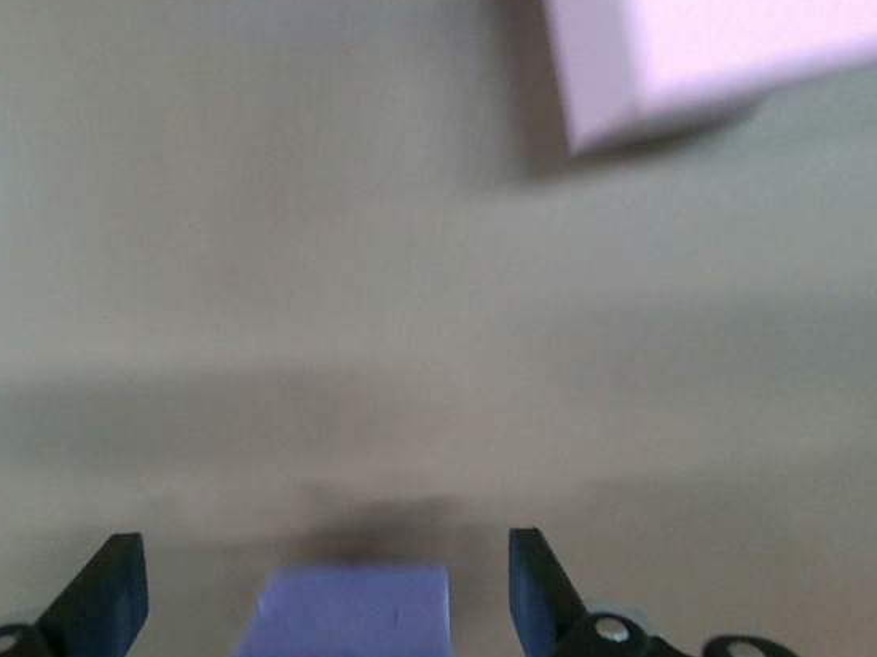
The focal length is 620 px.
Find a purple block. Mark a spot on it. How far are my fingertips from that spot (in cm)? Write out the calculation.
Where the fingertips would meet: pixel (330, 538), depth ≈ 16.4 cm
Purple block: pixel (343, 630), depth ≈ 16.2 cm
Forward = object depth - fingertip depth = 16.2 - 16.4 = -0.2 cm
Right of the fingertips ≈ 0.4 cm
Down from the fingertips ≈ 2.4 cm
Straight-line distance = sqrt(forward^2 + right^2 + down^2) = sqrt((-0.2)^2 + 0.4^2 + 2.4^2) = 2.4 cm
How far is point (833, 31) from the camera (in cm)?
12.2
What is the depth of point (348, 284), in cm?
20.0
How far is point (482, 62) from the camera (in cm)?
18.9
